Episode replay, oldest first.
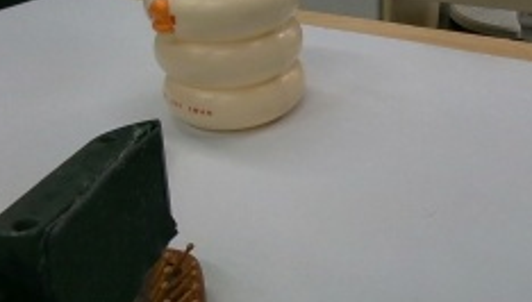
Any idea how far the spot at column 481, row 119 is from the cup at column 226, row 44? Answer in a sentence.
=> My estimate is 17.9 cm.
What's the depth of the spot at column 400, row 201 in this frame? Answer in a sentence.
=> The camera is 26.7 cm from the spot at column 400, row 201.
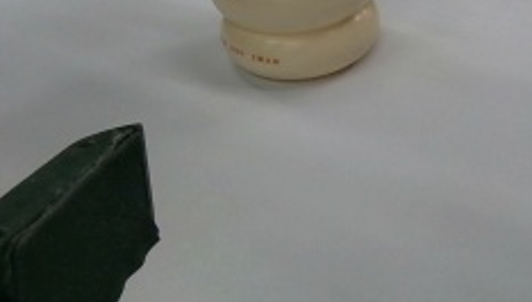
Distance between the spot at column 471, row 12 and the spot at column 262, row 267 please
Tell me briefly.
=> approx 24.4 cm
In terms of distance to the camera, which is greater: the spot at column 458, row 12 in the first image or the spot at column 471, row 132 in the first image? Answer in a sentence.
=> The spot at column 458, row 12 in the first image, it's more distant.
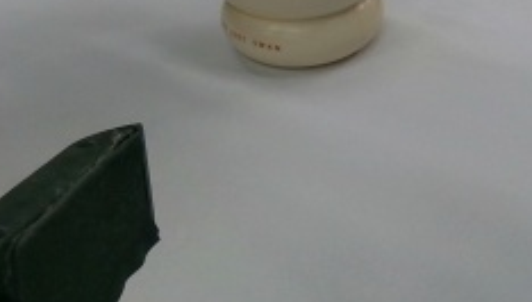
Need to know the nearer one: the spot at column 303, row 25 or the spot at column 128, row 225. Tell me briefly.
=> Going with the spot at column 128, row 225.
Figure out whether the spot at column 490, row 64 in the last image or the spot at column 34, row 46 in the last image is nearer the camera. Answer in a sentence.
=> The spot at column 490, row 64 in the last image sits closer.
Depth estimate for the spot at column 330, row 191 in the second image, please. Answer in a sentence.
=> It's roughly 22.9 cm from the lens.
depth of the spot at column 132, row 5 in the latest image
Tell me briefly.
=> 39.1 cm, roughly.
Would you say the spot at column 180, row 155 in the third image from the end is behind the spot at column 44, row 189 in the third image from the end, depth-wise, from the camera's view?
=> Yep.
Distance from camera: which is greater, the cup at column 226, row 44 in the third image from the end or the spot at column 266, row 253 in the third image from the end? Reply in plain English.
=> The cup at column 226, row 44 in the third image from the end, I'd say.
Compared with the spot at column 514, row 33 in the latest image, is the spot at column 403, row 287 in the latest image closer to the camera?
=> Yep.
